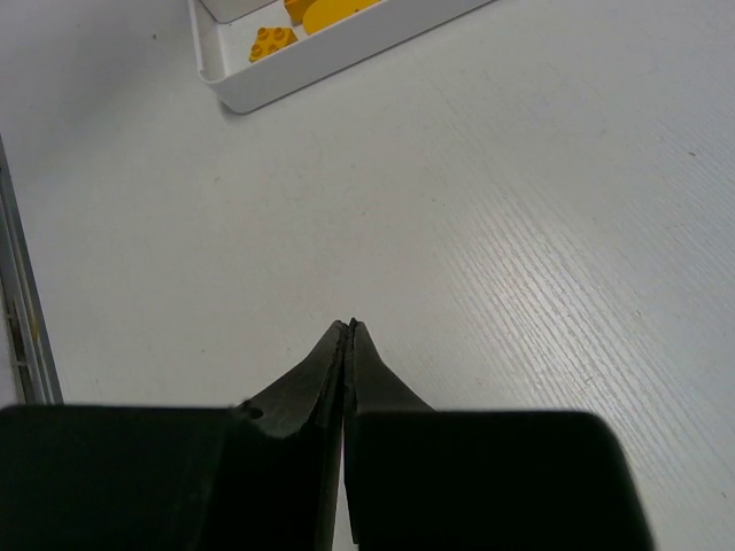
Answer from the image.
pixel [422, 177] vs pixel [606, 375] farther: pixel [422, 177]
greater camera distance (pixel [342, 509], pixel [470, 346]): pixel [470, 346]
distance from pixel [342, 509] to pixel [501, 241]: 25.8 cm
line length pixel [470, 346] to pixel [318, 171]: 17.7 cm
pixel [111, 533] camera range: 2.9 cm
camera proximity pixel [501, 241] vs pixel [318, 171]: pixel [501, 241]
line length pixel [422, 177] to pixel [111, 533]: 31.5 cm
